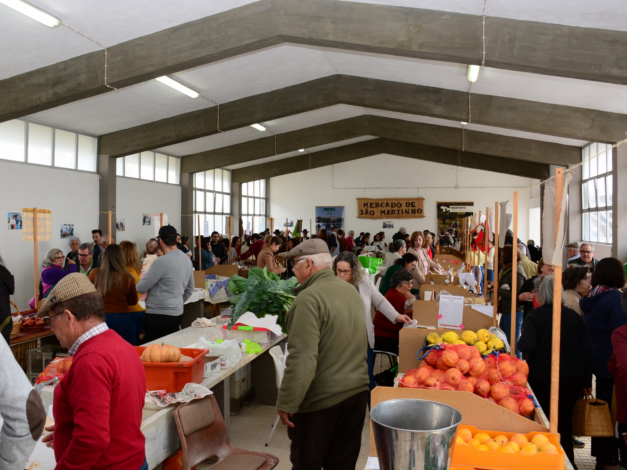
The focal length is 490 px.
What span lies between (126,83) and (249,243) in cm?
685

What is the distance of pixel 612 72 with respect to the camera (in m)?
5.21

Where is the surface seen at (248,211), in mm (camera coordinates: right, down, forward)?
(-2309, -821, 17473)

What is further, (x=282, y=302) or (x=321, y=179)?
(x=321, y=179)

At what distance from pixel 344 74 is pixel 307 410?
7667 millimetres

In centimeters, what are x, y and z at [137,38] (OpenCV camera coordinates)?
(-217, -242, 606)

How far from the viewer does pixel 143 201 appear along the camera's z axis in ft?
38.4

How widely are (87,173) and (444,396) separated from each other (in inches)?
372

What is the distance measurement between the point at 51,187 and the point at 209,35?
493 cm

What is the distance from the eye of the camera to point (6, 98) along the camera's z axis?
6566 mm

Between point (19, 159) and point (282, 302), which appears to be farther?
point (19, 159)

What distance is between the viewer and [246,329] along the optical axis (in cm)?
380

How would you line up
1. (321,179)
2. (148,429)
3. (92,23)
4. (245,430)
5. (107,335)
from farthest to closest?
(321,179), (92,23), (245,430), (148,429), (107,335)

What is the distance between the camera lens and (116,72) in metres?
6.16

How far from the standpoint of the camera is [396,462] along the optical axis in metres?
1.12

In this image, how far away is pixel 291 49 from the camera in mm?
7323

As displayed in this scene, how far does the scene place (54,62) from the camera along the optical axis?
6363mm

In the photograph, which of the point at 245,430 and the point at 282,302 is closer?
the point at 282,302

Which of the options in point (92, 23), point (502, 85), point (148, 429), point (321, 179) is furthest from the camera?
point (321, 179)

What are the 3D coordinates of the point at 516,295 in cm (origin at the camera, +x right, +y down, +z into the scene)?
(187, 55, 453)

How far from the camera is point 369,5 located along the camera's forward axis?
5.58 metres

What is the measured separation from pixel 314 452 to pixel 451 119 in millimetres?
7330

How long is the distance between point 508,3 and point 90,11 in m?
4.36
